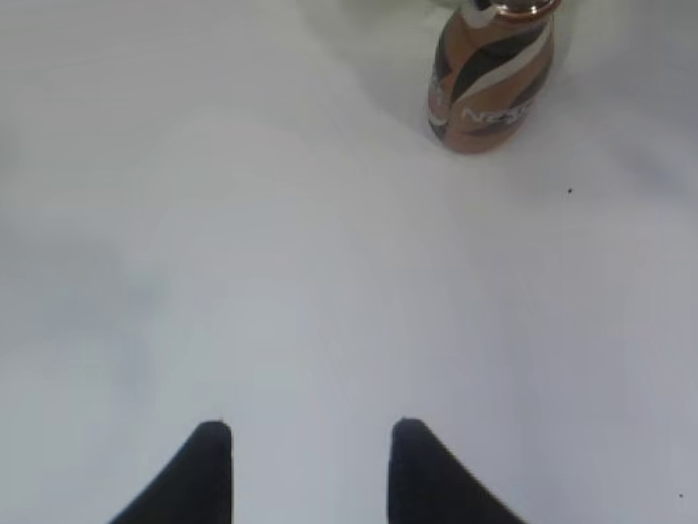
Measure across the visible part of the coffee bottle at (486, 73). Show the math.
Actual size ≈ 5.3 cm
Edges: (434, 67), (544, 80)
Size in pixels = √((544 − 434)² + (80 − 67)²) = 111 px
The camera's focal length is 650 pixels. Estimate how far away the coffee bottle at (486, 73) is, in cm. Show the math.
Depth = focal length × actual size / size in pixels = 650 × 5.3 / 111 = 31.0 cm
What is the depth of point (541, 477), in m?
0.368
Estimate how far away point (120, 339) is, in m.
0.410
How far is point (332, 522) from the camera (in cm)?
37.9
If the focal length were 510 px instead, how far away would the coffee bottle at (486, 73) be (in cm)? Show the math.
Depth = focal length × actual size / size in pixels = 510 × 5.3 / 111 = 24.4 cm
